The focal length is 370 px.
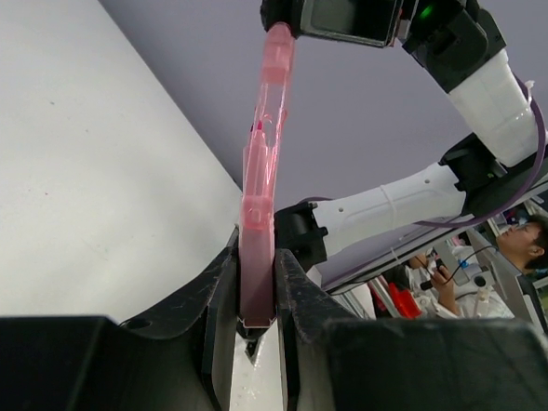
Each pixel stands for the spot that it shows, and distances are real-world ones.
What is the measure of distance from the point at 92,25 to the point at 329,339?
69.0 centimetres

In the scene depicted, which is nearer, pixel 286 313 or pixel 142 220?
pixel 286 313

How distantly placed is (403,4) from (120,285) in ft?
1.07

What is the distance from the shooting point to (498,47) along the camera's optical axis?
30.9 cm

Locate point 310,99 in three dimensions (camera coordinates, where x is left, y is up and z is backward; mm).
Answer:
(-72, 210, -730)

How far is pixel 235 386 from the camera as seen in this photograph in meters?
0.09

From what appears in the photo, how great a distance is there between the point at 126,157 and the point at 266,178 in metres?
0.39

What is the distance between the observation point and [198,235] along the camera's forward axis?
52.0 cm

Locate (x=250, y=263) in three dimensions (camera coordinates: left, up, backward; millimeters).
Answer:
(8, -20, -127)

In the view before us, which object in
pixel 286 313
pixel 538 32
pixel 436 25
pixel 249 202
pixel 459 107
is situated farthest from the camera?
pixel 538 32

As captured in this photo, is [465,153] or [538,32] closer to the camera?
[465,153]

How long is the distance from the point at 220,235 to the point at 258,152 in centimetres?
45.5

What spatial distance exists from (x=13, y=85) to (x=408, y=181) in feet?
1.54

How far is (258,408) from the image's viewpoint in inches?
16.69

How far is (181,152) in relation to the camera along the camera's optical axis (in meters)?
0.61

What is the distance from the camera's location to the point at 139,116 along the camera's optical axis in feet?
1.82

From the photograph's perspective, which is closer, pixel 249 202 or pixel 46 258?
pixel 249 202

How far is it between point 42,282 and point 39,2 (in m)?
0.41

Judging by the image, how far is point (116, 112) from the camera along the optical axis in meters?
0.51

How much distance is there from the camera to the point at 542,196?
0.83 metres

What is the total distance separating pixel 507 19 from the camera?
63.1 cm

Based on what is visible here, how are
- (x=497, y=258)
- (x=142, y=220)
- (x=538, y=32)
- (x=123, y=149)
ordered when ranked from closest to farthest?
(x=142, y=220) → (x=123, y=149) → (x=538, y=32) → (x=497, y=258)

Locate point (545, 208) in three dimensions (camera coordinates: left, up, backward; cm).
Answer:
(-62.4, -0.8, -83.2)
